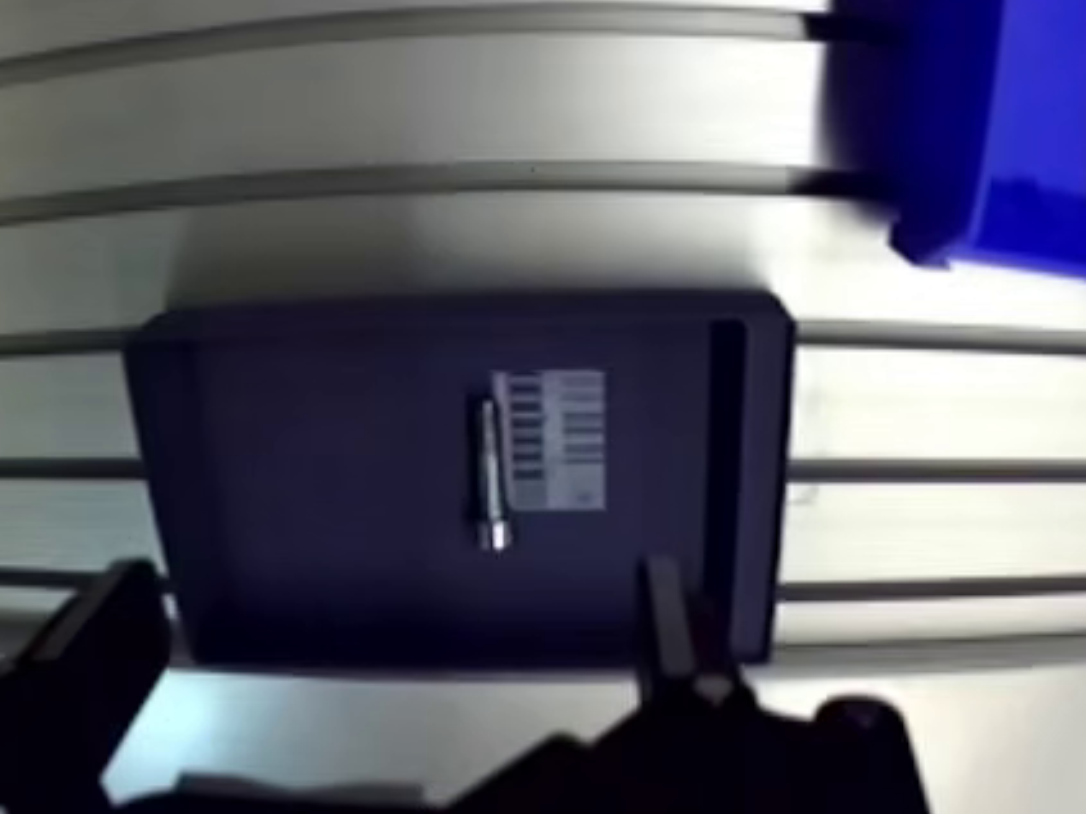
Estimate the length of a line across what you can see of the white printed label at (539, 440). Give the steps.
Real span ≈ 3.3 cm
Edges: (504, 440), (604, 440)
Span in the image = 604 − 504 = 100 px
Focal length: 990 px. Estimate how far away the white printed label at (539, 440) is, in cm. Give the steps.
Depth = focal length × real span / span in the image = 990 × 3.3 / 100 = 32.7 cm
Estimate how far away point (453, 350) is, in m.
0.314
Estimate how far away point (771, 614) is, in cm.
32.4
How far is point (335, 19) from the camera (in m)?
0.278
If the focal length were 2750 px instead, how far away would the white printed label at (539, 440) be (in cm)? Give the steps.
Depth = focal length × real span / span in the image = 2750 × 3.3 / 100 = 90.8 cm
